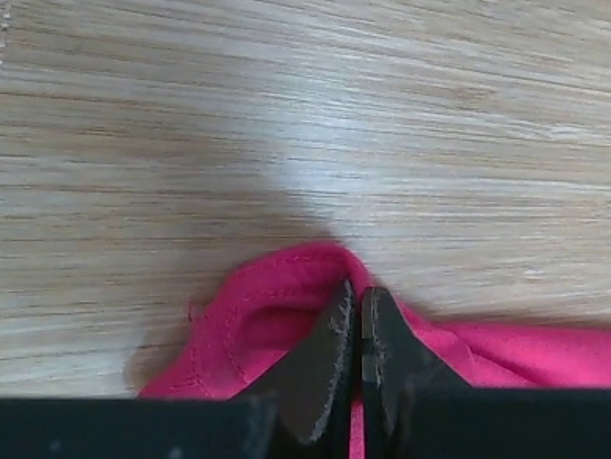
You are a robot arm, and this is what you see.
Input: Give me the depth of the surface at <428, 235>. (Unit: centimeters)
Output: It's 16.0 centimeters away.
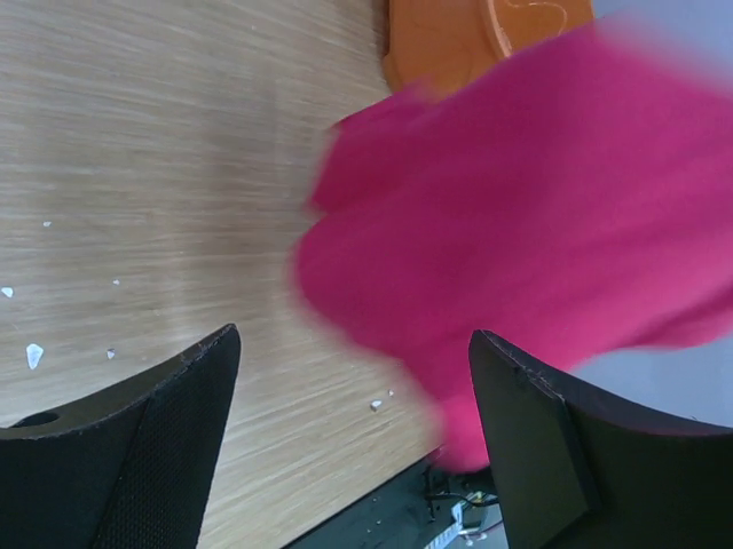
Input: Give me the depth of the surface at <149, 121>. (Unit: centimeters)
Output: It's 36.5 centimeters away.
